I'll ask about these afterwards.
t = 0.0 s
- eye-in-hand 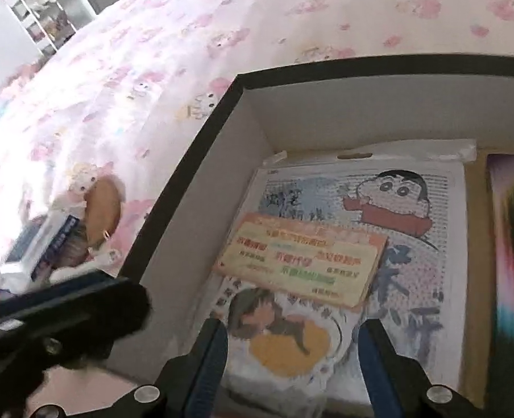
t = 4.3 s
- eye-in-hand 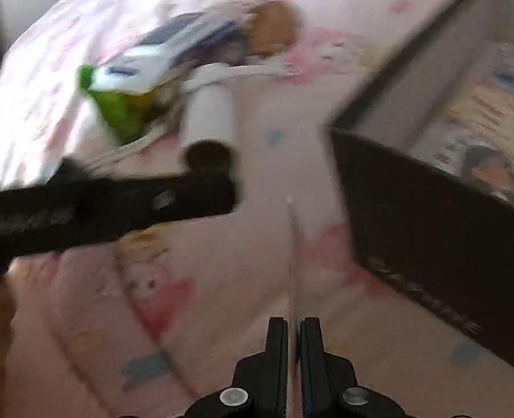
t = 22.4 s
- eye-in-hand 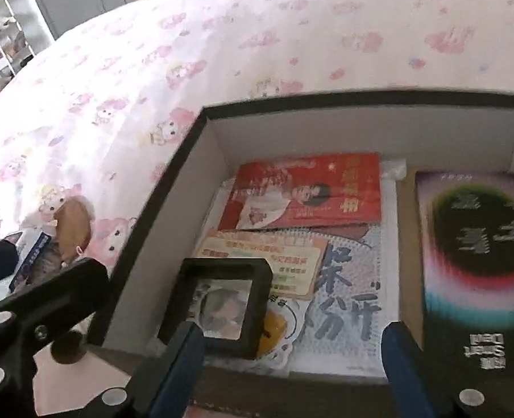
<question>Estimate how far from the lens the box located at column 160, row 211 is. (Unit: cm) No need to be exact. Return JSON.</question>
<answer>{"result_cm": 26}</answer>
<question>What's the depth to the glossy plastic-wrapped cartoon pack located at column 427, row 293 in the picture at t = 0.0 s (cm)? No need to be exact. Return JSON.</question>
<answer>{"result_cm": 17}</answer>
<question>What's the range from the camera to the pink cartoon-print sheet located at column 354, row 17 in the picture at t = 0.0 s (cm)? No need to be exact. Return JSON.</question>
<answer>{"result_cm": 46}</answer>
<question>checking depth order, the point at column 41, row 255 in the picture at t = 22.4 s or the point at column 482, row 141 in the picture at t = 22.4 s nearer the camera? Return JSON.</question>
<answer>{"result": "point at column 482, row 141 in the picture at t = 22.4 s"}</answer>
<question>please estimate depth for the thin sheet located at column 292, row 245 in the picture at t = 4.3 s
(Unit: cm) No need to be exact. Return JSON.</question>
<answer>{"result_cm": 21}</answer>
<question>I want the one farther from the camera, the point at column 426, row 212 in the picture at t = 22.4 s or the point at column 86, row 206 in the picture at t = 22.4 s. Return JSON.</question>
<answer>{"result": "point at column 86, row 206 in the picture at t = 22.4 s"}</answer>
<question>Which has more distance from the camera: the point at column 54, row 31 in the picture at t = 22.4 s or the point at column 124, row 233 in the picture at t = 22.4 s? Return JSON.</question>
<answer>{"result": "point at column 54, row 31 in the picture at t = 22.4 s"}</answer>
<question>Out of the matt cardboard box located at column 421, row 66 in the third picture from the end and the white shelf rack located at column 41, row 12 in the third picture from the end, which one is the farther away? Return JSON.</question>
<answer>{"result": "white shelf rack"}</answer>
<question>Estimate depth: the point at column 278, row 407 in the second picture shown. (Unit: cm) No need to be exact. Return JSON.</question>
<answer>{"result_cm": 8}</answer>
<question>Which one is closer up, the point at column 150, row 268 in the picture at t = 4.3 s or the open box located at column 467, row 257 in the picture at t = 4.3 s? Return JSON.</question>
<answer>{"result": "open box located at column 467, row 257 in the picture at t = 4.3 s"}</answer>
